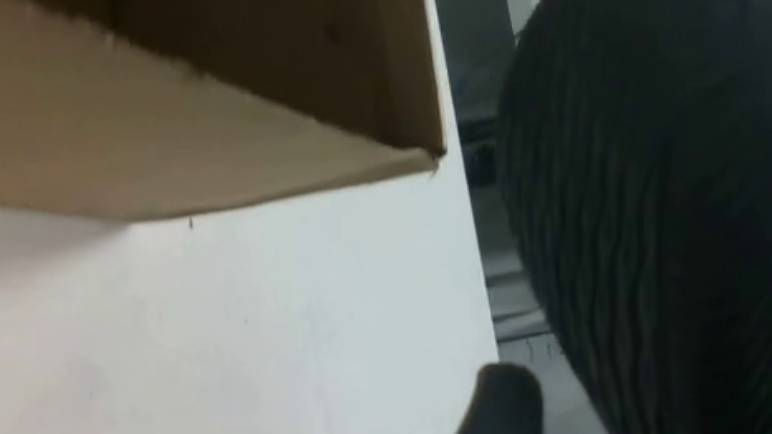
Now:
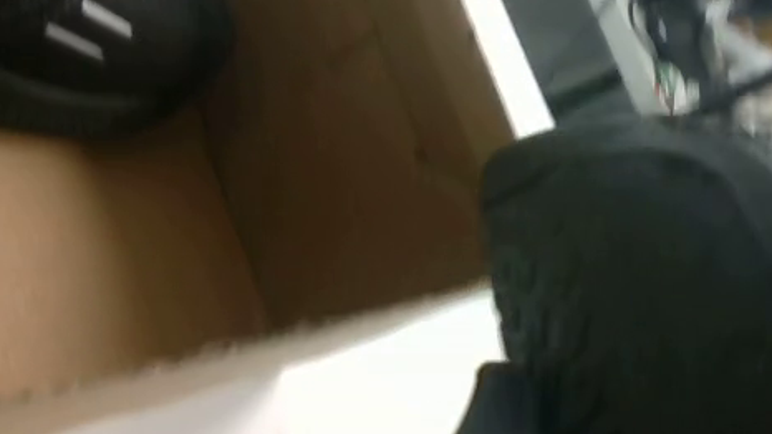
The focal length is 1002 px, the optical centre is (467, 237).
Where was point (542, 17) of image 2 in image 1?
[462, 30]
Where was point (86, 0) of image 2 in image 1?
out of view
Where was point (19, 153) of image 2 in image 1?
out of view
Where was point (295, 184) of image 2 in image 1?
[195, 31]
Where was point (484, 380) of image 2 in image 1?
on the gripper
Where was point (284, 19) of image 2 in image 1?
out of view
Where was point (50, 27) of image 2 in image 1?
out of view
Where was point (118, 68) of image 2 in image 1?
out of view
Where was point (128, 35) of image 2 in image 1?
out of view
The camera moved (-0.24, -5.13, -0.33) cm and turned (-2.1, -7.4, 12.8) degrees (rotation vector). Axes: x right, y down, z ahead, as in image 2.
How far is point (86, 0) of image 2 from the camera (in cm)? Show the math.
In image 1: out of view, so can't triangulate
Estimated depth: about 29.5 cm
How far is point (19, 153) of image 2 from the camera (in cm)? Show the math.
In image 1: out of view, so can't triangulate
Estimated depth: about 32.4 cm
